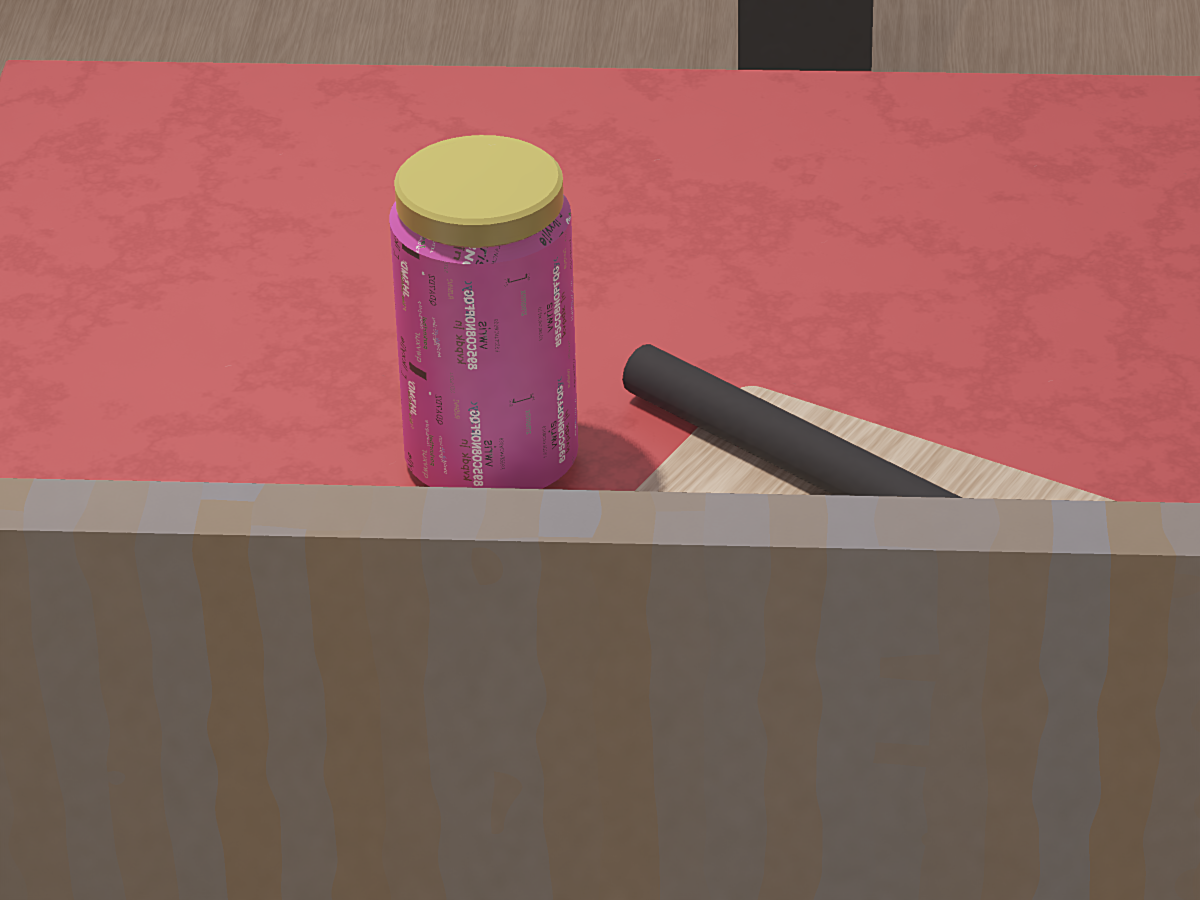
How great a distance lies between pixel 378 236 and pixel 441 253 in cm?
27.0

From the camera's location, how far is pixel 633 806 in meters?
0.89

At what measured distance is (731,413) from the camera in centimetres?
171.3

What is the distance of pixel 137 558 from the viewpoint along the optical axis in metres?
0.85

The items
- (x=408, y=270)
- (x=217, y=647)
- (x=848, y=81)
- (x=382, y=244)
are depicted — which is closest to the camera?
(x=217, y=647)

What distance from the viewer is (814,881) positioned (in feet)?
2.94

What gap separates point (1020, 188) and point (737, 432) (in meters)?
0.28

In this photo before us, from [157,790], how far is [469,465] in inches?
31.17

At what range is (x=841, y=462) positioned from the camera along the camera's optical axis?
167.7cm

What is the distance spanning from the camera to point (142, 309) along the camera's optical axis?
1.83m

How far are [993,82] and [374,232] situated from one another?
35.4 centimetres

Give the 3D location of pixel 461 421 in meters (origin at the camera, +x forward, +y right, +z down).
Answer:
(1.666, -0.062, -0.013)

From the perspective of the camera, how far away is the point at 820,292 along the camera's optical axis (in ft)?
6.02

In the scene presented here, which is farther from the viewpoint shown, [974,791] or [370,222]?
[370,222]

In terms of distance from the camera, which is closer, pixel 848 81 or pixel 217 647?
pixel 217 647

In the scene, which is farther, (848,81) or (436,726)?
(848,81)

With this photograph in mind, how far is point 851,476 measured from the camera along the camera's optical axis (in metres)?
1.67

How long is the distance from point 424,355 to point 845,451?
0.20 metres

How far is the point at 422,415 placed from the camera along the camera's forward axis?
167.7 cm

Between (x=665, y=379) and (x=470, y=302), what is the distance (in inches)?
5.61

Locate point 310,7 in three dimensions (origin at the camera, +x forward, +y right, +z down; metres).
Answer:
(4.021, -0.313, -0.478)

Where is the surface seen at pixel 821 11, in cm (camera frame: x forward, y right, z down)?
(343.5, 20.4, -40.4)

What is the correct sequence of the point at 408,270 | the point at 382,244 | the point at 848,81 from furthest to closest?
the point at 848,81 → the point at 382,244 → the point at 408,270
